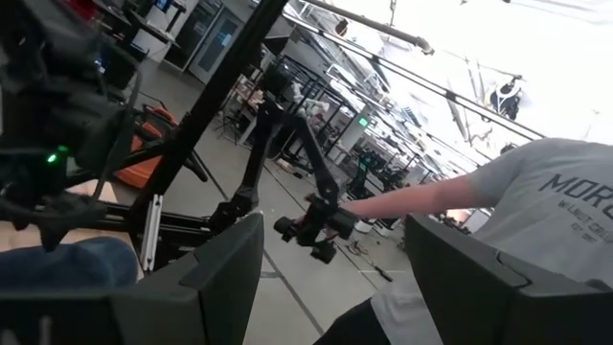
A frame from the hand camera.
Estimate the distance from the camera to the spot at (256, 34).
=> approximately 59.0 cm
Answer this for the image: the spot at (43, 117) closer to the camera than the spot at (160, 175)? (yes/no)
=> yes
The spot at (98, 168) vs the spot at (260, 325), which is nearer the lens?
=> the spot at (98, 168)
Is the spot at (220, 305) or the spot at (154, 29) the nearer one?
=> the spot at (220, 305)
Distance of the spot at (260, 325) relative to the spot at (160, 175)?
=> approximately 178.8 cm
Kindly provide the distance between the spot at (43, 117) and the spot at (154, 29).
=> approximately 378.4 cm
